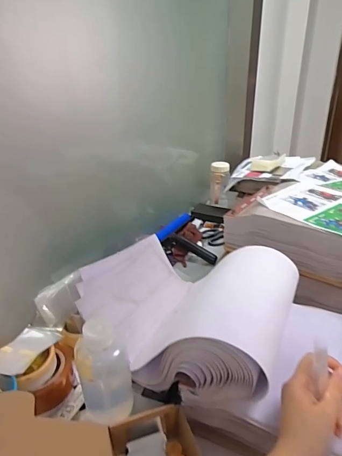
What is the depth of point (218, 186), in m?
1.145
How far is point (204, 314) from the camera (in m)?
0.522
